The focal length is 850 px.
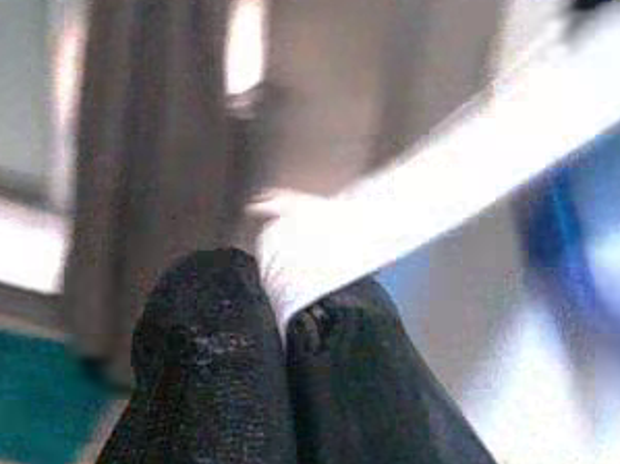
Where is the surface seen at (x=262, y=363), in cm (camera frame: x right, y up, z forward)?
(-0.4, -1.1, 7.0)

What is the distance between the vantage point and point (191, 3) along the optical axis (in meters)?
1.074

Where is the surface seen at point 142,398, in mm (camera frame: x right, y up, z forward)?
(-14, -14, 70)

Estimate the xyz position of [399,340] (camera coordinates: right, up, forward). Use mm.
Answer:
(8, -10, 78)

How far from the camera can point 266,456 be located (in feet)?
0.203

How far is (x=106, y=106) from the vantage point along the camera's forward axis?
44.88 inches

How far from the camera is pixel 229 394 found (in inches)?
2.60

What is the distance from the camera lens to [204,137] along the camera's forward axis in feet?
3.730

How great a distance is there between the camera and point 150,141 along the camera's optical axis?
1.151m

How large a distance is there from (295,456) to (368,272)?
0.087ft

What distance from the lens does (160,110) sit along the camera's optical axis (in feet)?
3.696

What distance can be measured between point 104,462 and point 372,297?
3.0 cm

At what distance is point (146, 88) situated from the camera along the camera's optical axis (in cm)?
112.7

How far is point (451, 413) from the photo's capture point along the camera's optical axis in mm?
72
